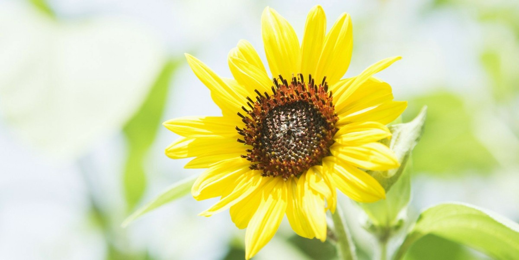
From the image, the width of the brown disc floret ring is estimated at 0.042 metres.
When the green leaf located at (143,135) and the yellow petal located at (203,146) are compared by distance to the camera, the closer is the yellow petal.
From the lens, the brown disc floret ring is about 0.273 metres away.
